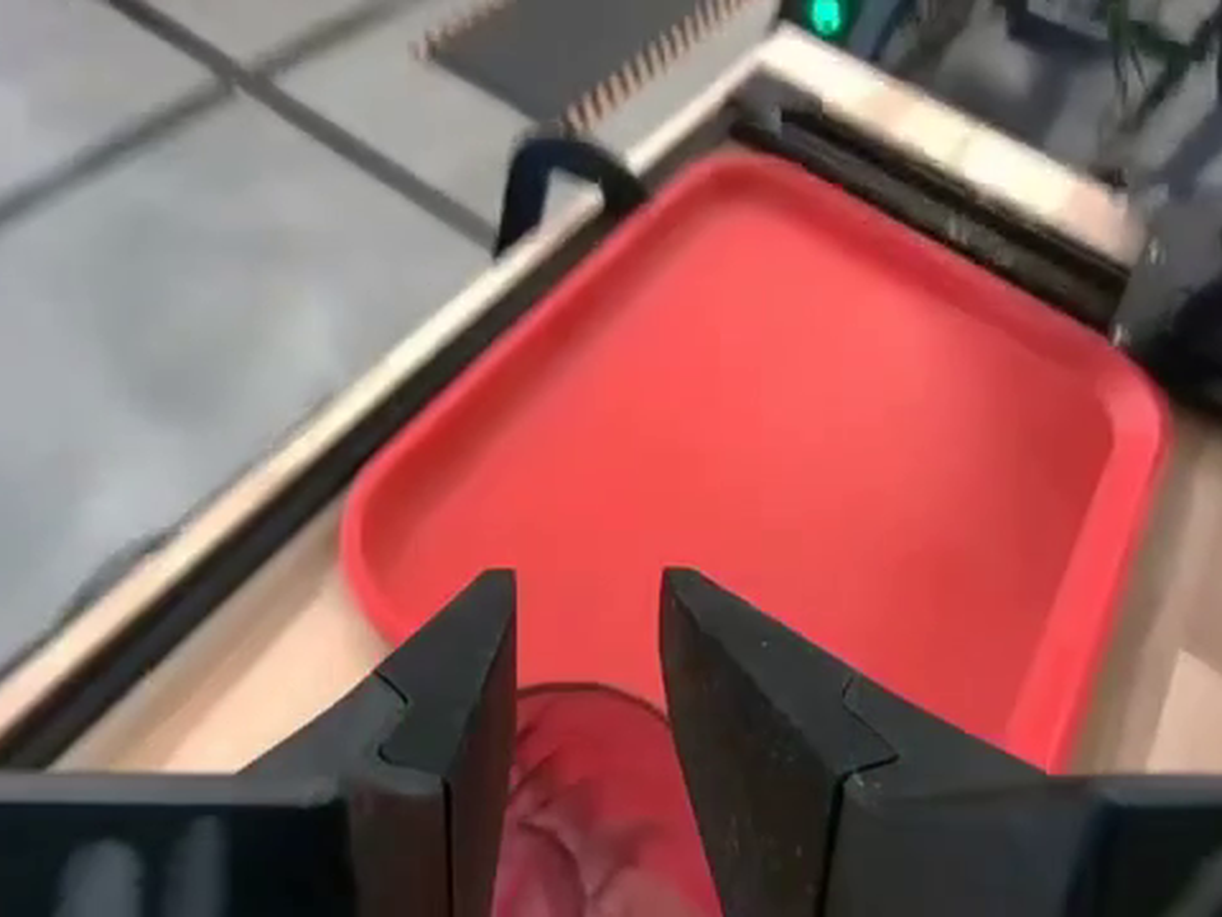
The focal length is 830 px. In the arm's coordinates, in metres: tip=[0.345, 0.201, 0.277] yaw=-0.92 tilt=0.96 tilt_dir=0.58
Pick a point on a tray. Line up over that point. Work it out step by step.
Tray: at (785, 408)
Spot straight below the gripper: (474, 903)
Error right in the image: about 0.183 m
Error up in the image: about 0.274 m
Image right, in the arm's axes = (cos(yaw), sin(yaw)) = (cos(-0.92), sin(-0.92)) = (0.606, -0.796)
Image up, in the arm's axes = (-sin(yaw), cos(yaw)) = (0.796, 0.606)
Move = error right * image right + error up * image up = 0.183 * (0.606, -0.796) + 0.274 * (0.796, 0.606) = (0.329, 0.020) m
Target = tip + move = (0.345, 0.201) + (0.329, 0.020) = (0.674, 0.221) m
Distance to move = sqrt(0.329^2 + 0.020^2) = 0.330 m
Already lined up (within 0.02 m)? 0.330 >= 0.02, so no
